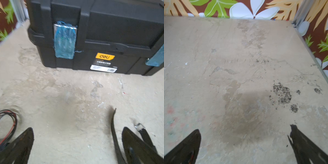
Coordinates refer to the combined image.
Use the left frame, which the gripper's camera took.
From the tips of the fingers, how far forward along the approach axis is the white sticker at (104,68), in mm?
216
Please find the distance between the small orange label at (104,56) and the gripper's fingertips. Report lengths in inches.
8.1
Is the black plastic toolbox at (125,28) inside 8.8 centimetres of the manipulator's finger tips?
no
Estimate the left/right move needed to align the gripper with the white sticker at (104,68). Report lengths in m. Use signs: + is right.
0.081
